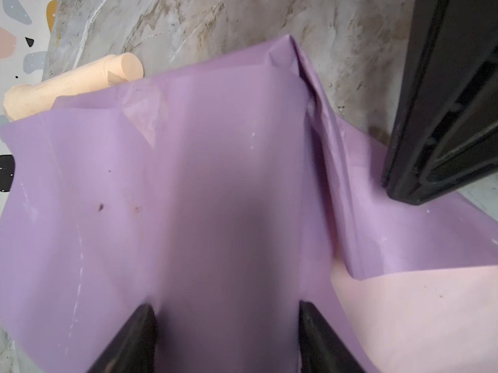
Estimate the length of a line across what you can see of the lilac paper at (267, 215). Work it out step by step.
Real size ≈ 22.7 cm
Opposite edges: (2, 215), (484, 215)
Size in pixels = 484 - 2 = 482 px
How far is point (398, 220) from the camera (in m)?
0.116
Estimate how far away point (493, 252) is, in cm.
10.1
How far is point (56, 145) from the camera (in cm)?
12.7
